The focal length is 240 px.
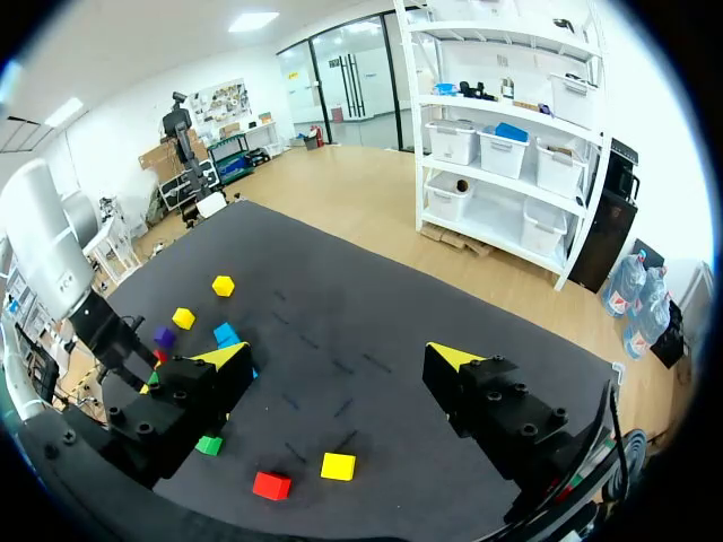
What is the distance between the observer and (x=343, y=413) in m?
0.251

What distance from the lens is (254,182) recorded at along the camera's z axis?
10.600ft

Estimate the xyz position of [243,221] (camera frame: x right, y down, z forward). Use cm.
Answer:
(-30.6, -12.2, 66.7)

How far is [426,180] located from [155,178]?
400.1 cm

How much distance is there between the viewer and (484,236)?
1.328 meters

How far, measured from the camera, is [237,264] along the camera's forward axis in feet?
1.686

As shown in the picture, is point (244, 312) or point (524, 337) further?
point (244, 312)

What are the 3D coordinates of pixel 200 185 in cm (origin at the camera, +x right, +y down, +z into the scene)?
(-152.5, -80.8, 209.6)

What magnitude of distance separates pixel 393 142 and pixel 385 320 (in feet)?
12.058

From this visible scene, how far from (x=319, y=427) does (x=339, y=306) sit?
195 mm

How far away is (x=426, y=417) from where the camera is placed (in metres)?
0.230

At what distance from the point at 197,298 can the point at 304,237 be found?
28.5 cm

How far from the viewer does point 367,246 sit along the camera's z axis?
1710 millimetres

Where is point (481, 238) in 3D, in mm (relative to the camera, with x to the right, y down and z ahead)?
(876, -150, 1348)

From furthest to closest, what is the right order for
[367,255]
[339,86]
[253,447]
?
[339,86]
[367,255]
[253,447]

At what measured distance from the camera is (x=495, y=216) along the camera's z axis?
1434 millimetres

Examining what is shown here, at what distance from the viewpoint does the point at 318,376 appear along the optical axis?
29.6cm

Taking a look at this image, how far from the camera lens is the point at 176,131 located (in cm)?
173.1

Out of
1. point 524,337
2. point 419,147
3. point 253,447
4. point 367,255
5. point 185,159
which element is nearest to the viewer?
point 253,447

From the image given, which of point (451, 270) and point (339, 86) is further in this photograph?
point (339, 86)

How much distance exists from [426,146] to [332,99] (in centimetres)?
185.2

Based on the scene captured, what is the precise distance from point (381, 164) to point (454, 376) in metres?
3.191

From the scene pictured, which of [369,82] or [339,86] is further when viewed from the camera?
[339,86]
